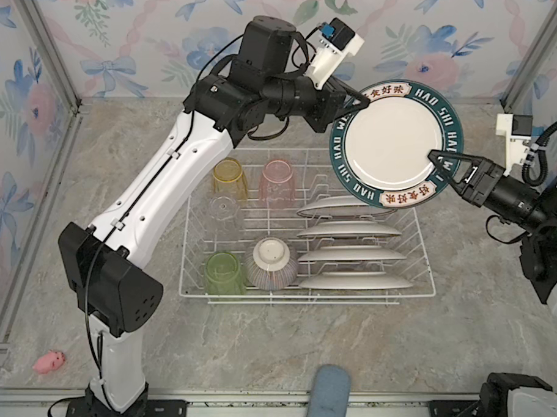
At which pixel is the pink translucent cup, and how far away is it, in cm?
(275, 192), 95.9 cm
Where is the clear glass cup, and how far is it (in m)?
(222, 216), 0.864 m
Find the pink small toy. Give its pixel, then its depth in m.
(50, 358), 0.810 m
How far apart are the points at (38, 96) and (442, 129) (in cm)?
91.9
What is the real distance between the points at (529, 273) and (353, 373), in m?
0.372
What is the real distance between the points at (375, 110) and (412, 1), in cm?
47.3
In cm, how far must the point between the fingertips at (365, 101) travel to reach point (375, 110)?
2.1
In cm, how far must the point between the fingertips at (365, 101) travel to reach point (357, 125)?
3.8
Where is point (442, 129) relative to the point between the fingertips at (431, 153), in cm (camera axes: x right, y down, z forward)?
1.2, -3.7, -1.2
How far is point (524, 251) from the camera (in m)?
0.604
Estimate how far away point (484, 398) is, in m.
0.692
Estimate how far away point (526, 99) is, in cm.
121.0
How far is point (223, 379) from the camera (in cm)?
80.2
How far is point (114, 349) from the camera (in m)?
0.551
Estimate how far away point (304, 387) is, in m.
0.797
